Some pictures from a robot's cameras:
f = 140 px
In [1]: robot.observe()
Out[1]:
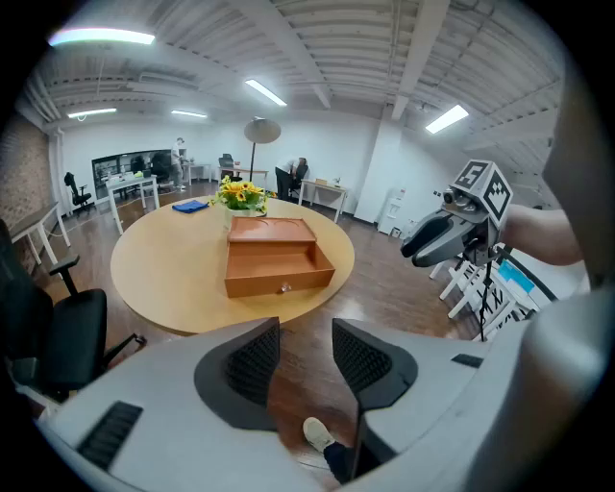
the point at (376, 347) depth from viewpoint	6.3 cm
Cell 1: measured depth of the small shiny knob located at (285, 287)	28.7 cm
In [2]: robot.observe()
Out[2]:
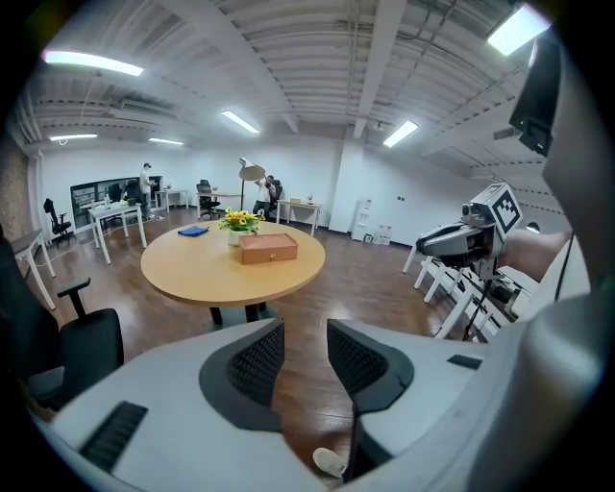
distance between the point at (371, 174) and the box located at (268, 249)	369.8 cm
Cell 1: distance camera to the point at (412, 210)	293.7 cm
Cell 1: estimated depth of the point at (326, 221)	75.4 cm
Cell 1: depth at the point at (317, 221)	72.8 cm
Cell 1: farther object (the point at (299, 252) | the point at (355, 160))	The point at (355, 160)
